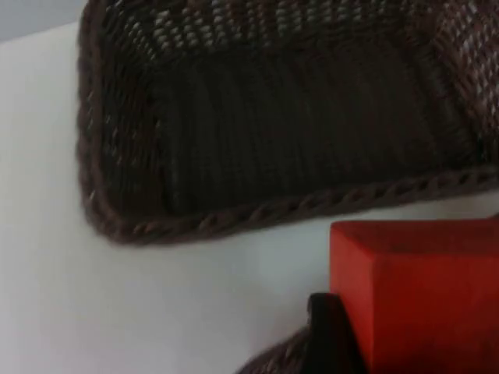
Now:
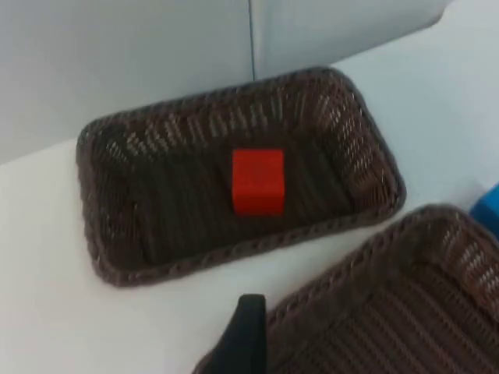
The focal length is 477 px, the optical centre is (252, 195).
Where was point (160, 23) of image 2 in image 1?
out of view
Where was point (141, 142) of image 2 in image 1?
[175, 28]
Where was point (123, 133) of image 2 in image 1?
[151, 8]
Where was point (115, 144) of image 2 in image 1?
[138, 26]
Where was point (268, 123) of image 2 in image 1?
[362, 17]
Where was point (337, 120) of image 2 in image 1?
[470, 19]
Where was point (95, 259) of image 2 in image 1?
[88, 193]
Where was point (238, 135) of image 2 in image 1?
[315, 31]
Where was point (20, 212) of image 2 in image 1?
[2, 115]
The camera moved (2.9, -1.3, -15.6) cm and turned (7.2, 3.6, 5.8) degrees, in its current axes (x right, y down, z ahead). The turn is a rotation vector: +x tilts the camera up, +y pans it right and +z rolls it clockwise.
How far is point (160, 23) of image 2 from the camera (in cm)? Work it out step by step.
In image 1: out of view, so can't triangulate
Depth ≈ 49.1 cm
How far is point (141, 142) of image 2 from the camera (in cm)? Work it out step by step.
In image 1: (175, 28)
Lens distortion: small
Corrected for the turn = (175, 28) rotated by (-7.2, -3.6, -5.8) degrees = (134, 101)
Disparity in y = 101 - 142 = -41 px
Pixels from centre = 101 - 195 = -94 px
Depth = (focal length · move down - pixels from centre · move ahead) / disparity = (477 · (-1.3) - (-94) · (-15.6)) / (-41) = (-620.1 - 1466.4) / (-41) = -2086.5 / (-41) = 50.9 cm
